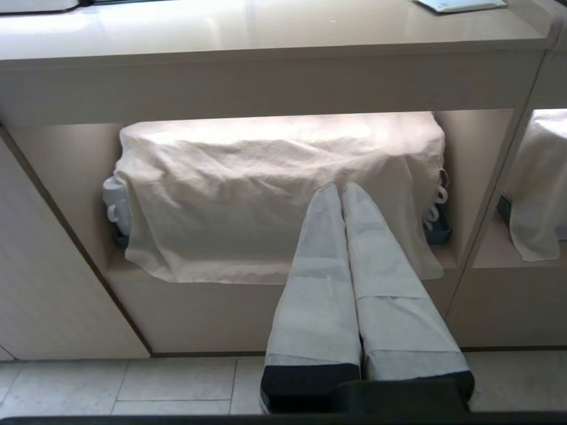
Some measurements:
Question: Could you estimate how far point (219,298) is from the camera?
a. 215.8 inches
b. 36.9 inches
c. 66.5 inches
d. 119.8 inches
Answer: b.

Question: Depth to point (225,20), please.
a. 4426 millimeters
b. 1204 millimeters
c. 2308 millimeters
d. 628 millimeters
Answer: d.

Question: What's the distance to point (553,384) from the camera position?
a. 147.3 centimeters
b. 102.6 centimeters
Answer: b.

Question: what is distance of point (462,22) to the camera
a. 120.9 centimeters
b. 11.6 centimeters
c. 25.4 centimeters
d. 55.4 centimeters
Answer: d.

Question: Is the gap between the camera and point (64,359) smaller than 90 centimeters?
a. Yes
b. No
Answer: b.

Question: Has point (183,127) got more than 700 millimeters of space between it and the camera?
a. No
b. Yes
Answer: b.

